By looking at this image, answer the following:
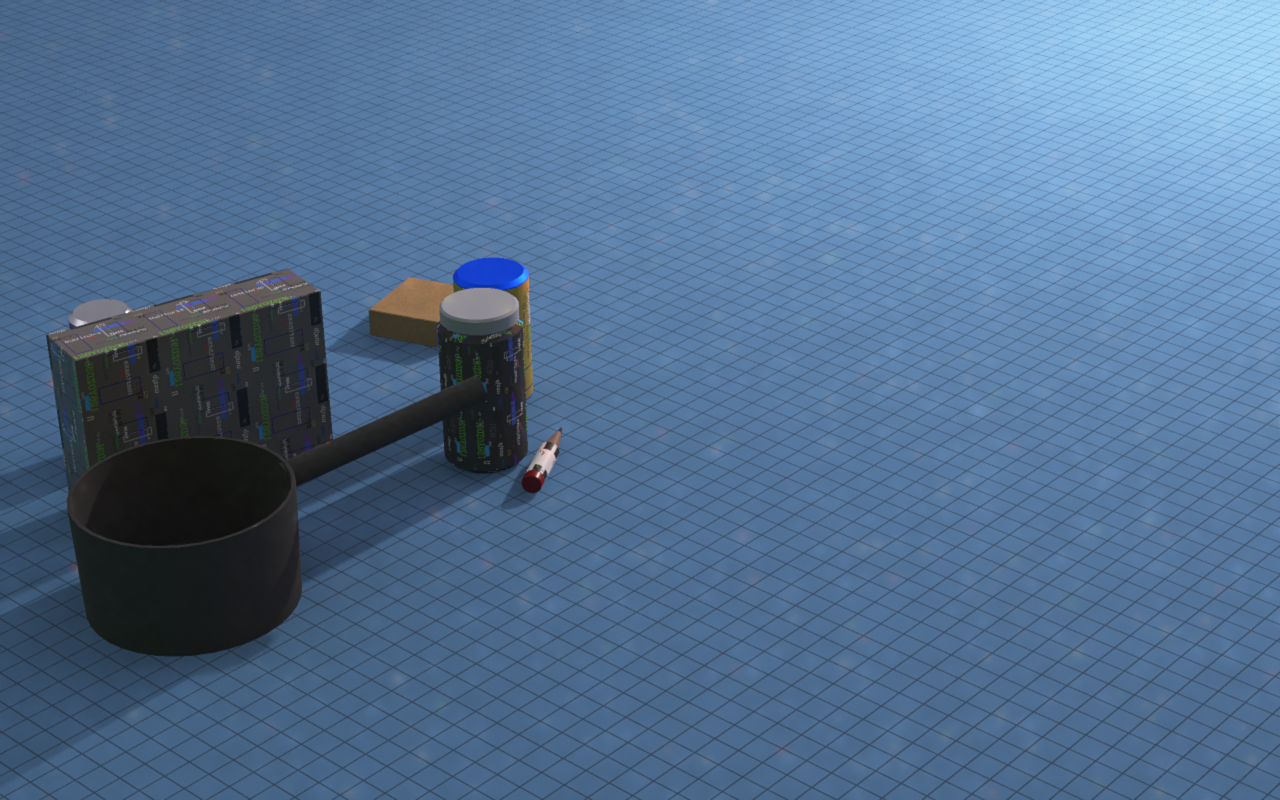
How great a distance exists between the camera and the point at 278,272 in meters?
1.970

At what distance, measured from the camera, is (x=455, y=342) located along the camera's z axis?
75.79 inches

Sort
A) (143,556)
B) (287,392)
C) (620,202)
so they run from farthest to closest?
(620,202) → (287,392) → (143,556)

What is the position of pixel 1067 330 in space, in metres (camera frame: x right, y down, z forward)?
(0.401, -0.065, 2.212)

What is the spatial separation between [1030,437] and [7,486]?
86.8cm

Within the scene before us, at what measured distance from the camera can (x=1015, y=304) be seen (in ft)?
7.427

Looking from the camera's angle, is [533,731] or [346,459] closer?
[533,731]

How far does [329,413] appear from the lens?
1.988 m

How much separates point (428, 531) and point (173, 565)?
25.7cm

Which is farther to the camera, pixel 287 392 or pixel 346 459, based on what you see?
pixel 287 392

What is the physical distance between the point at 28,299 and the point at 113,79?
0.633 meters

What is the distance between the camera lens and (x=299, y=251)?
2.398m

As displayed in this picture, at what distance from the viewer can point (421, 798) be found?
158.7 centimetres

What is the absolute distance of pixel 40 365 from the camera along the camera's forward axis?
2.175 metres

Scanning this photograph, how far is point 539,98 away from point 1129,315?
84.6 cm

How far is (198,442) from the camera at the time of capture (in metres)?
1.847

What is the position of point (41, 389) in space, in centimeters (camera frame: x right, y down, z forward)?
(-54.1, -0.9, 213.2)
